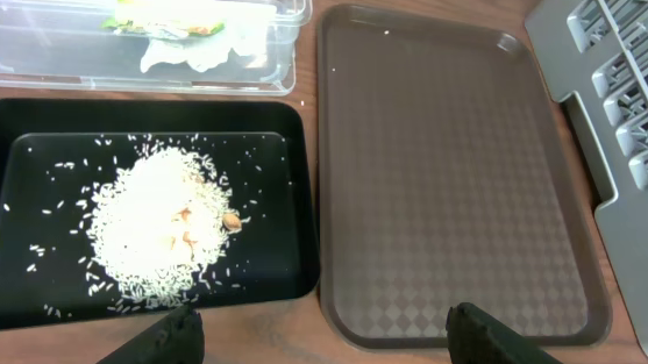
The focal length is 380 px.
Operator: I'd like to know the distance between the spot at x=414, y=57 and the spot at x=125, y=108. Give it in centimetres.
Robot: ~34 centimetres.
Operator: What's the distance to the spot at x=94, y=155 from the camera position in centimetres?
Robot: ~35 centimetres.
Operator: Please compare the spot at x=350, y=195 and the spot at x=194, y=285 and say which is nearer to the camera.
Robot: The spot at x=194, y=285.
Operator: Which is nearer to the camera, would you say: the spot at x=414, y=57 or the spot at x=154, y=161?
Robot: The spot at x=154, y=161.
